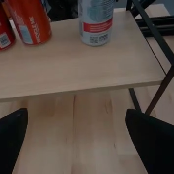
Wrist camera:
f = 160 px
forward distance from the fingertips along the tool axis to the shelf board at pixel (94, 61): 0.18 m
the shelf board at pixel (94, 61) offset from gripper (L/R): right by 0.04 m
